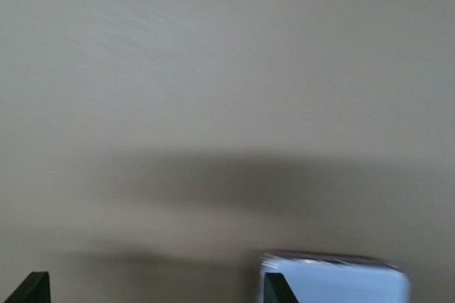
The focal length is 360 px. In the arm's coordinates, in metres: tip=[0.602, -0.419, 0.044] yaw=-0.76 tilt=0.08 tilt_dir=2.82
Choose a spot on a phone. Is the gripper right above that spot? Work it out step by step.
Phone: pixel (356, 294)
Where the gripper would land: (169, 235)
Error right in the picture ≈ 0.105 m
Error up in the picture ≈ -0.027 m
Picture right, in the arm's axes = (cos(yaw), sin(yaw)) = (cos(-0.76), sin(-0.76)) = (0.725, -0.689)
Picture up, in the arm's axes = (-sin(yaw), cos(yaw)) = (0.689, 0.725)
Move = error right × picture right + error up × picture up = 0.105 × (0.725, -0.689) + (-0.027) × (0.689, 0.725) = (0.058, -0.092) m
Target = tip + move = (0.602, -0.419) + (0.058, -0.092) = (0.660, -0.511) m
Distance to move = √(0.058² + (-0.092)²) = 0.109 m
Lined up (within 0.02 m)? 0.109 ≥ 0.02, so no
